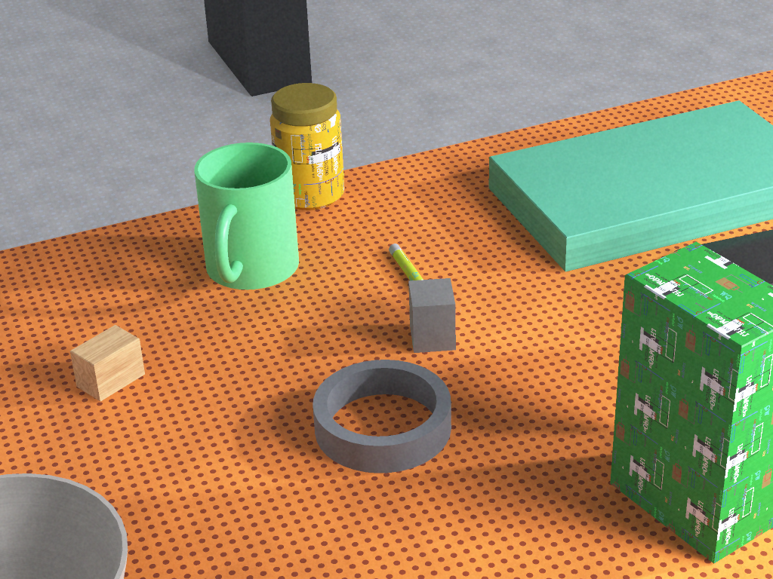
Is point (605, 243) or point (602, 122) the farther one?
point (602, 122)

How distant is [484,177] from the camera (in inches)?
52.01

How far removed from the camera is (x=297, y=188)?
1266 millimetres

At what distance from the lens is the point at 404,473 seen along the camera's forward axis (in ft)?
3.264

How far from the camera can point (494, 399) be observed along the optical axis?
1.058 metres

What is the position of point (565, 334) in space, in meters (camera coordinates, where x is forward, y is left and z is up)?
(1.120, -0.136, -0.034)

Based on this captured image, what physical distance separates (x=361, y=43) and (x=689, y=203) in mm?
1969

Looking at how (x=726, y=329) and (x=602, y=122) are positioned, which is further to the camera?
(x=602, y=122)

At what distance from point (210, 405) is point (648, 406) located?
32.6 centimetres

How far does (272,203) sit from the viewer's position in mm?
1148

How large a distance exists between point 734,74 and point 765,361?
2186 millimetres

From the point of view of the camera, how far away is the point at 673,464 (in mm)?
912

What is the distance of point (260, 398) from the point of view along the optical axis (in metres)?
1.067

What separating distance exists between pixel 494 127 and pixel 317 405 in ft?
5.950

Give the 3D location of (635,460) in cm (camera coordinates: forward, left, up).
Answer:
(94.4, -16.0, -11.0)

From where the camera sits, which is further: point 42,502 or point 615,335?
point 615,335

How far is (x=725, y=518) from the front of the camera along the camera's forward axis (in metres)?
0.897

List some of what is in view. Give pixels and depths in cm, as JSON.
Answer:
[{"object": "mug", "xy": [247, 216], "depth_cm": 114.6}]
